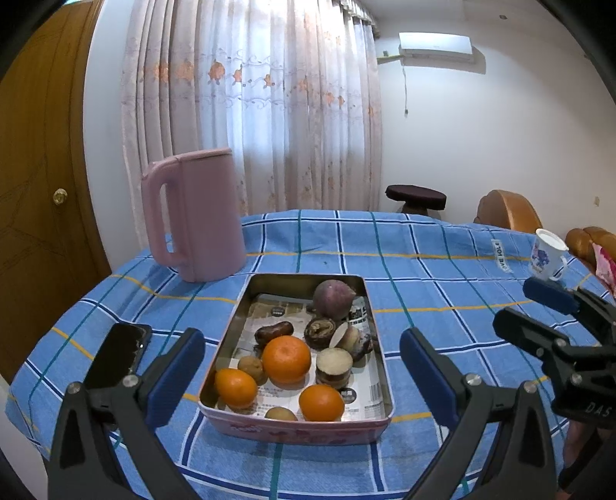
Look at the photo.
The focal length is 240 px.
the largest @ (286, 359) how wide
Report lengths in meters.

0.045 m

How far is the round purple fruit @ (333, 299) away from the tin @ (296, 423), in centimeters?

15.4 cm

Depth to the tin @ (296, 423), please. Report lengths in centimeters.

13.1 cm

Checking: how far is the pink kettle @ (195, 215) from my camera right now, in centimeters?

33.0 cm

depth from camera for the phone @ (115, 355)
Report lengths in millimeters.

208 mm

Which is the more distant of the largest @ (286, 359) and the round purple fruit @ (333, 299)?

The round purple fruit

